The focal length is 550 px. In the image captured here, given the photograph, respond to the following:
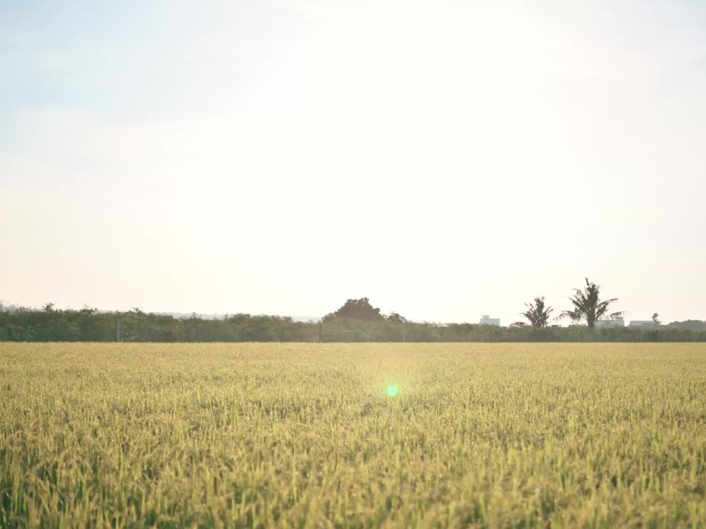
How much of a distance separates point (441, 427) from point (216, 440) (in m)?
2.18

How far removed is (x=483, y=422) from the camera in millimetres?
5986

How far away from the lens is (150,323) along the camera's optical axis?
3517 centimetres

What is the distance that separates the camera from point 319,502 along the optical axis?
3.23 metres

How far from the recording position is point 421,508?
3.17 meters

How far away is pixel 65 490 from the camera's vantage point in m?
3.92

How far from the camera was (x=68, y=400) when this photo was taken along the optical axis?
7.81m

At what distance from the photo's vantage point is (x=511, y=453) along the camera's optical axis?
4.31m

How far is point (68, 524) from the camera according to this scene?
317 centimetres

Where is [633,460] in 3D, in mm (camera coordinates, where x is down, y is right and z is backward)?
(1609, 2300, -4407)

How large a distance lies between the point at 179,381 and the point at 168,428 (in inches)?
205

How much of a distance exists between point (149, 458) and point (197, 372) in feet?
26.5

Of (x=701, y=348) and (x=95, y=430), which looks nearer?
(x=95, y=430)

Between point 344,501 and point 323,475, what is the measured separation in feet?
1.82

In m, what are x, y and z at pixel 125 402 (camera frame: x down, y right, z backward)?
(1.85, -3.02, -7.55)

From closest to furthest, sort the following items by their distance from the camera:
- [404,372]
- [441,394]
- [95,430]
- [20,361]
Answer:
[95,430] → [441,394] → [404,372] → [20,361]

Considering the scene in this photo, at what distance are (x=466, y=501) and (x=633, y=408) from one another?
517 centimetres

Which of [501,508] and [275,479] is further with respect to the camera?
[275,479]

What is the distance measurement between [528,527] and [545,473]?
3.55 ft

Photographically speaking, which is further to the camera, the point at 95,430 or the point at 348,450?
the point at 95,430

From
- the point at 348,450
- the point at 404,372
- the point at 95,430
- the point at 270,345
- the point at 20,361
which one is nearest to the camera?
the point at 348,450

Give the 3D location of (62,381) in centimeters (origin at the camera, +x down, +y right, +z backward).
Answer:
(213, -524, -1033)

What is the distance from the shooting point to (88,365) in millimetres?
13902
